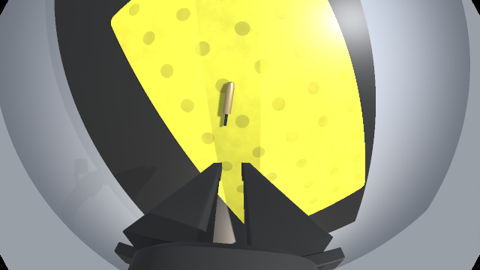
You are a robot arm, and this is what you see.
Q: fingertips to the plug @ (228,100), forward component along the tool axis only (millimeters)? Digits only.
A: 102
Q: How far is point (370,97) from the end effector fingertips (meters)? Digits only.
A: 0.258
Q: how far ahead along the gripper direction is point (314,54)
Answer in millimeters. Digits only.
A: 113
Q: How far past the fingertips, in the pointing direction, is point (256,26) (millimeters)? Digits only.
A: 109
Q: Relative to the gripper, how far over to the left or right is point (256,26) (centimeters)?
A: right 2.7
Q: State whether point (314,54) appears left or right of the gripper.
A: right
